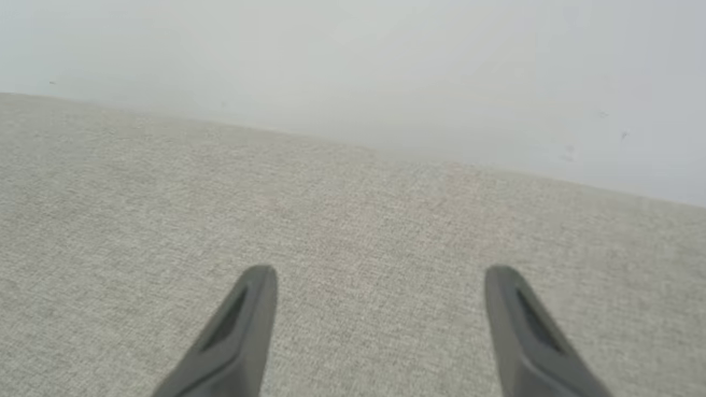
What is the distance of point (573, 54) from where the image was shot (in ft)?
1.365

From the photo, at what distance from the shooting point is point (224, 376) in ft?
0.257

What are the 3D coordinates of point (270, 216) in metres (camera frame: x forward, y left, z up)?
(0.272, 0.042, -0.010)

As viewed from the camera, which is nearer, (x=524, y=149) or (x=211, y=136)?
(x=211, y=136)

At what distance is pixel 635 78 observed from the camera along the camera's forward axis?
0.404 m

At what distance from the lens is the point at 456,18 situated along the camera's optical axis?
0.443 m

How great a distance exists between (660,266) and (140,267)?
23.4cm

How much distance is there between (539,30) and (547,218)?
0.699 feet

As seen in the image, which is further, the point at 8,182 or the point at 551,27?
the point at 551,27

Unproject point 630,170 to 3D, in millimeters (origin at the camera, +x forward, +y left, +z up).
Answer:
(438, -234, 24)

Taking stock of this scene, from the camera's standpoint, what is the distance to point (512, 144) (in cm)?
47.3

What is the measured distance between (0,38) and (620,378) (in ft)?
2.670

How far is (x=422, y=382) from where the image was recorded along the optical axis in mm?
176

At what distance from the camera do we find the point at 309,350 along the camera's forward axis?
19.1 centimetres

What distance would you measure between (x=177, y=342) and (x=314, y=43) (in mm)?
371

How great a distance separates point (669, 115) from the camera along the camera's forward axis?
40.5cm

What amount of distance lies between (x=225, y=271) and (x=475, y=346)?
113 millimetres

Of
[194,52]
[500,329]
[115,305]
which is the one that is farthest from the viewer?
[194,52]

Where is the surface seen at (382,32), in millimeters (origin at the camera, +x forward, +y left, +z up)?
(477, -26, 145)

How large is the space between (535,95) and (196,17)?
1.127 feet

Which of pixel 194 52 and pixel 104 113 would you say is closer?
pixel 104 113

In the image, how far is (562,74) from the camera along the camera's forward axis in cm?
42.6

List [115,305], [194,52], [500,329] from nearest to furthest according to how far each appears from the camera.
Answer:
[500,329] → [115,305] → [194,52]
